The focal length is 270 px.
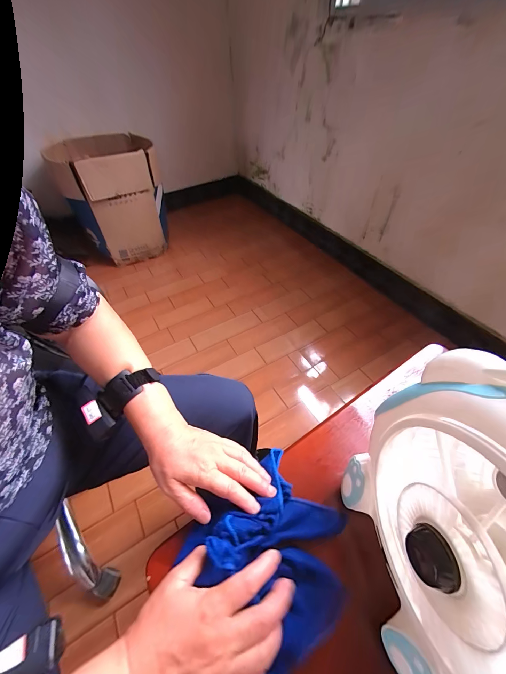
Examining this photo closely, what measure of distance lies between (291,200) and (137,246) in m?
0.953

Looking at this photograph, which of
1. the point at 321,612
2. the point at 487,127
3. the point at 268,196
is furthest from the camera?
the point at 268,196

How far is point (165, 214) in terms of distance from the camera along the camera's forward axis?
1505mm

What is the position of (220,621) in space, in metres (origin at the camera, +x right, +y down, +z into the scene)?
(-0.028, 0.249, 0.237)

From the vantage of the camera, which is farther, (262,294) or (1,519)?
(262,294)

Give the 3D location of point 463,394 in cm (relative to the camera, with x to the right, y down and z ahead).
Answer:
(15.0, 4.1, 19.3)

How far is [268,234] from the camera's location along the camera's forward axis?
68.47 inches

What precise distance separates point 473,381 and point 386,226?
49.00 inches

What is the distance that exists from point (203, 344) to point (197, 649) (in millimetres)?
956

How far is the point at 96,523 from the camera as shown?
0.737 meters

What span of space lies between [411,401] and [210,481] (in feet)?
0.752

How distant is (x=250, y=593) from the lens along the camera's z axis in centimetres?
25.0

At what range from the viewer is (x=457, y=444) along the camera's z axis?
0.296 metres

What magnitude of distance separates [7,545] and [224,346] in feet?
2.852

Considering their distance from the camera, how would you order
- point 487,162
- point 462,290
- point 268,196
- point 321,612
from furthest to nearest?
point 268,196 → point 462,290 → point 487,162 → point 321,612

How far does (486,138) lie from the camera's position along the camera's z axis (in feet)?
2.927

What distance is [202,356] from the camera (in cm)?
109.6

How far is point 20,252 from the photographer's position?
0.221 metres

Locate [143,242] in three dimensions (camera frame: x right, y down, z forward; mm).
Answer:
(-575, -500, 1427)

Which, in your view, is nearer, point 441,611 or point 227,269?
point 441,611

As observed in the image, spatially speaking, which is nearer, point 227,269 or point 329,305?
point 329,305

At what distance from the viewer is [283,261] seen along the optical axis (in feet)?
4.816

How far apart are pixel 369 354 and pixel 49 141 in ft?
5.658
